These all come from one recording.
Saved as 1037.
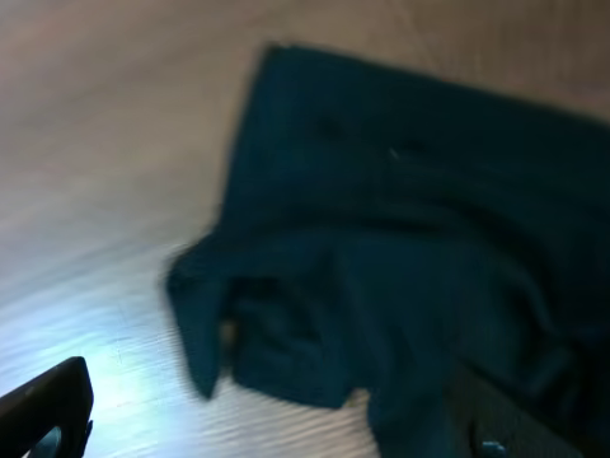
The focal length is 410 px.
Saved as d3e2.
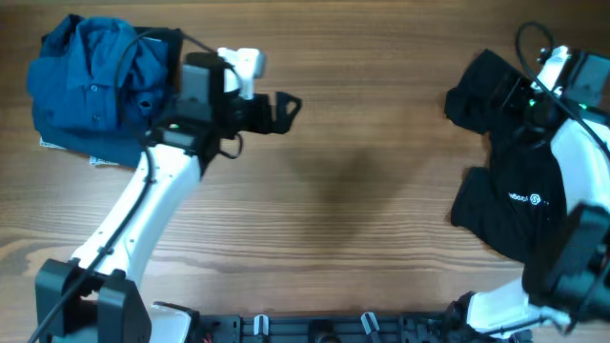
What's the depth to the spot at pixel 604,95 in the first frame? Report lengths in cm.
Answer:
21.4 centimeters.
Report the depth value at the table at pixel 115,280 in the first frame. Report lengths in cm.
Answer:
24.9 centimeters.
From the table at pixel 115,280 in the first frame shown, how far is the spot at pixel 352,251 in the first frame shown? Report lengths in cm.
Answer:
14.8 centimeters.
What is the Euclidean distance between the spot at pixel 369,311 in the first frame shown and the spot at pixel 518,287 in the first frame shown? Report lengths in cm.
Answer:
7.1 centimeters.
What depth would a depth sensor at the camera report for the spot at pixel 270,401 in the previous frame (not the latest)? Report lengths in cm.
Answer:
21.7 centimeters.
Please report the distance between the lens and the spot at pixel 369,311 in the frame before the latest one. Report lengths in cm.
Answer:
21.4 centimeters.
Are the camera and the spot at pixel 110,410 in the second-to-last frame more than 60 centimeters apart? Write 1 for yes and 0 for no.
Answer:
0
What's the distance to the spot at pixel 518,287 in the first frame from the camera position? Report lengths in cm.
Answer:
20.3 centimeters.
